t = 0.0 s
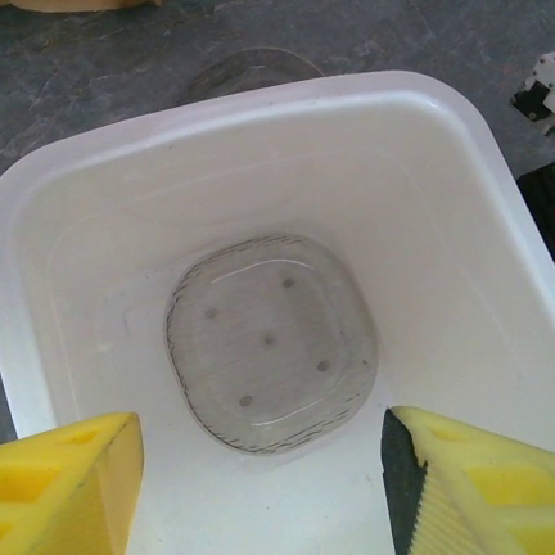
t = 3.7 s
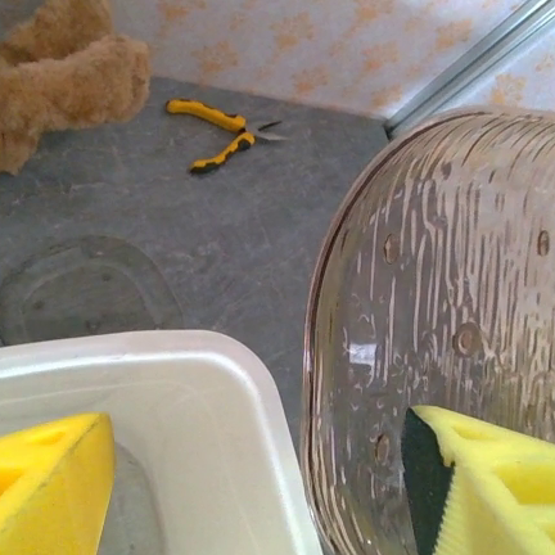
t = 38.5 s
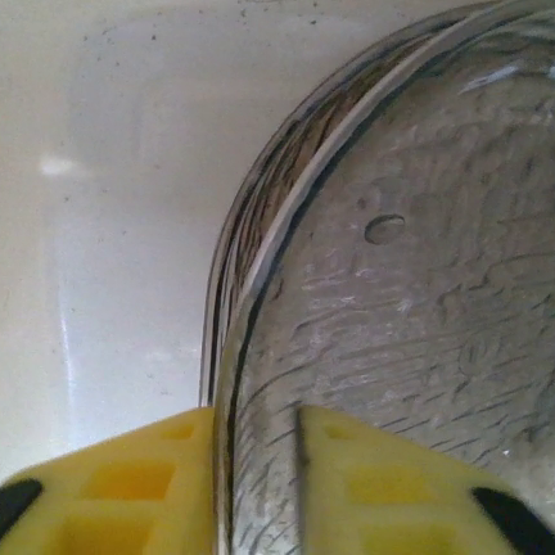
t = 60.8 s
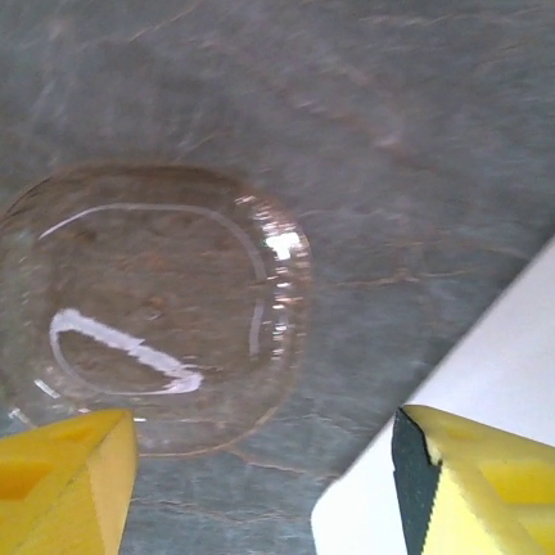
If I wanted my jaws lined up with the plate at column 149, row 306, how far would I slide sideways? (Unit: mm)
53 mm left
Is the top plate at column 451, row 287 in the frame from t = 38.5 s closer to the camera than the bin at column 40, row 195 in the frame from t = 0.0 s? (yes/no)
yes
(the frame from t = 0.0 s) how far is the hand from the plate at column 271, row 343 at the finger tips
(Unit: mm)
about 274 mm
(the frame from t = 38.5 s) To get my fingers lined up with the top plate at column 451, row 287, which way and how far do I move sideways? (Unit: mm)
50 mm right
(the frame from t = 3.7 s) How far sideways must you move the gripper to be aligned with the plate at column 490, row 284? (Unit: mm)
82 mm right
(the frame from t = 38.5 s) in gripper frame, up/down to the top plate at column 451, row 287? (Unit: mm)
6 mm up
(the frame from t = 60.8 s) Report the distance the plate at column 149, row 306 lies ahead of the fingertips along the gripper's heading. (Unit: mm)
about 138 mm
